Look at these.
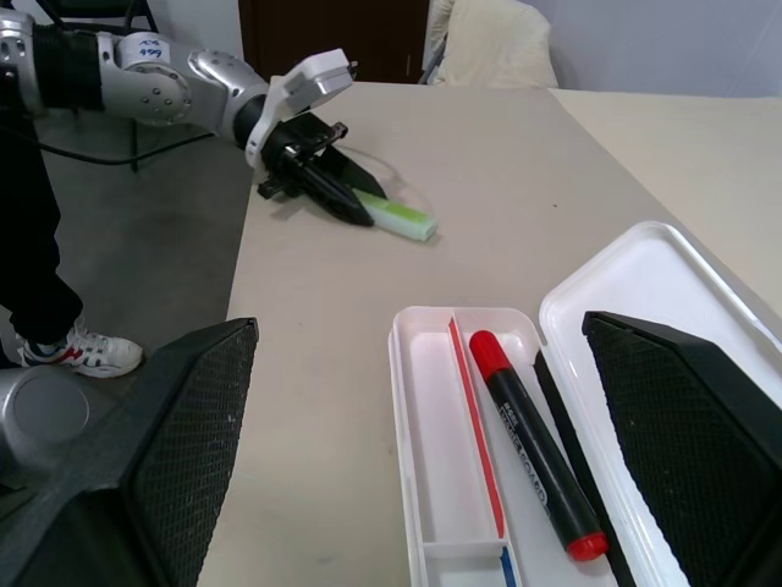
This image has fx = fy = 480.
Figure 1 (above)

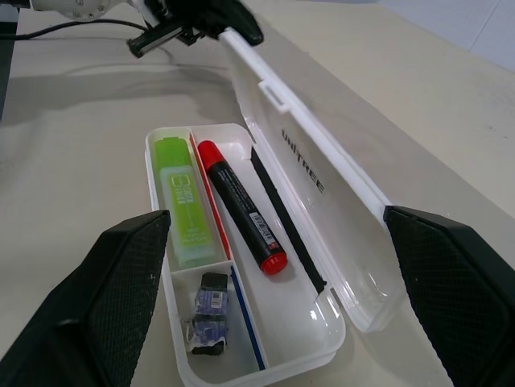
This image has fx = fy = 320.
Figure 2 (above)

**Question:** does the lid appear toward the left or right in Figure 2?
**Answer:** Left

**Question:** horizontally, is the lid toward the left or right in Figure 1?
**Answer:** Right

